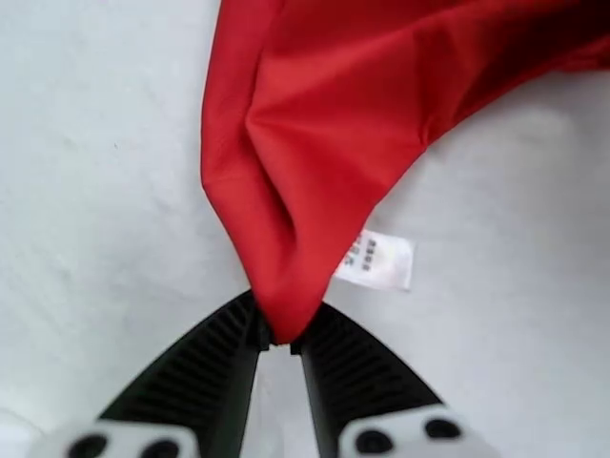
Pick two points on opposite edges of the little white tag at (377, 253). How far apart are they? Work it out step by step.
Actual span ≈ 2.0 cm
Edge pixels: (370, 288), (382, 234)
Apparent span = √((382 − 370)² + (288 − 234)²) = 55 px
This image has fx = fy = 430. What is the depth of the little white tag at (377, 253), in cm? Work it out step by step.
Depth = focal length × actual span ÷ apparent span = 430 × 2.0 ÷ 55 = 15.6 cm
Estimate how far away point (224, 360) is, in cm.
9.9
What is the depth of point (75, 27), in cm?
19.2
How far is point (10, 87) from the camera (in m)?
0.20
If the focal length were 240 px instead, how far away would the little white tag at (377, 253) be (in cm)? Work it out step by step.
Depth = focal length × actual span ÷ apparent span = 240 × 2.0 ÷ 55 = 8.7 cm
